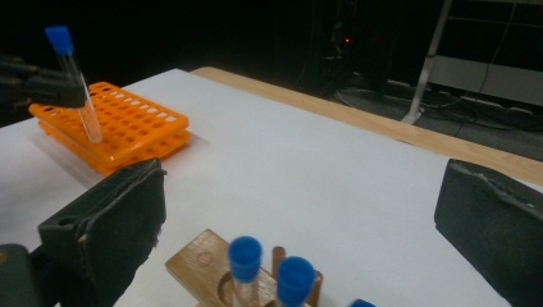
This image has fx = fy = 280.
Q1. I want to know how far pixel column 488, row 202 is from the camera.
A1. About 7.0 cm.

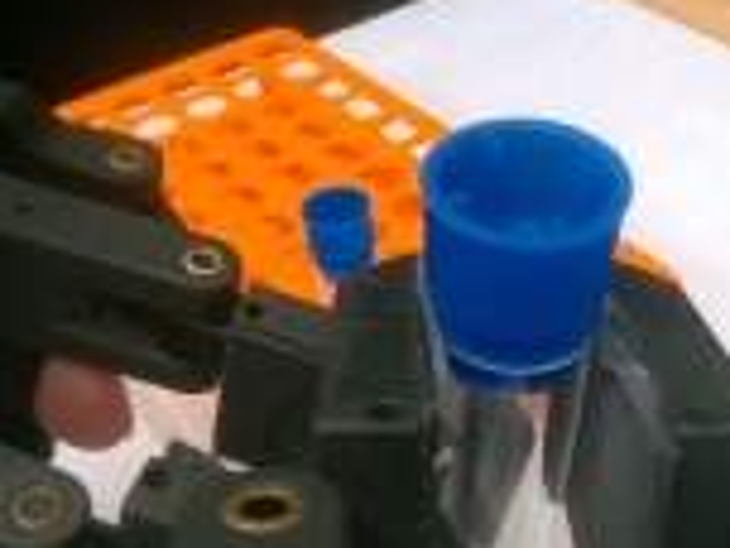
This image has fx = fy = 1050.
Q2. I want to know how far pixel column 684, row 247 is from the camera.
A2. About 39.6 cm.

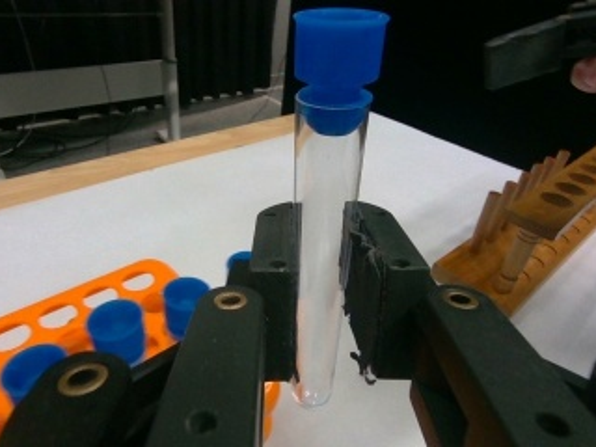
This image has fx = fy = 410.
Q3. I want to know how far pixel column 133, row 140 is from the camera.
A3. About 195.0 cm.

